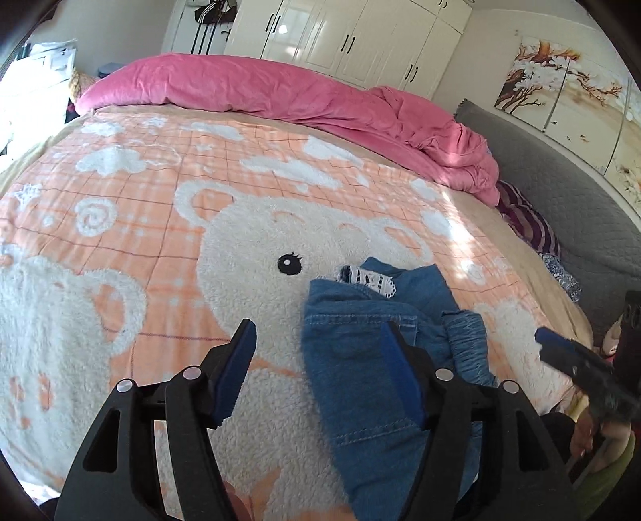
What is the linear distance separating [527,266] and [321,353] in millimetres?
791

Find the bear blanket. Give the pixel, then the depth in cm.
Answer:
[119, 240], 18.5 cm

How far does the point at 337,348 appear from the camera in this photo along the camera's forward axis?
168mm

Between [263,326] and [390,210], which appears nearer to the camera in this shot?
[263,326]

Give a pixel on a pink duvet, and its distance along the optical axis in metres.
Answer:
(280, 92), 0.637 metres

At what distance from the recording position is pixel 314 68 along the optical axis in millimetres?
1975

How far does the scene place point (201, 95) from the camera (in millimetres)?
545

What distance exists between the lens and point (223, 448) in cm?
11.2

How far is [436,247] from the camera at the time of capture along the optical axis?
397 mm

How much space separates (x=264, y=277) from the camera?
0.732ft

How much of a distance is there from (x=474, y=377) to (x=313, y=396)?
0.126 metres

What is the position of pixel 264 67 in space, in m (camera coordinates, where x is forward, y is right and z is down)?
(0.598, -0.175, -0.640)

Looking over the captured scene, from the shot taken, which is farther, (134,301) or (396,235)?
(396,235)

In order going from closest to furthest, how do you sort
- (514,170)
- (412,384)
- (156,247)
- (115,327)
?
(412,384) → (115,327) → (156,247) → (514,170)

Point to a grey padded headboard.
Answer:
(561,192)

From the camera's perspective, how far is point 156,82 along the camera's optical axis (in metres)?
0.471

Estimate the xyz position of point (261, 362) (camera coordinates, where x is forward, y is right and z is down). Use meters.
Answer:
(0.164, -0.041, 0.070)

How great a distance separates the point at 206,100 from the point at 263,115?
0.632ft

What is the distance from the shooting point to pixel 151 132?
0.359 m

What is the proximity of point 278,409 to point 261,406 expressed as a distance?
0.039ft

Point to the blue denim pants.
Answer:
[360,360]

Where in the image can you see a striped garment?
(528, 228)
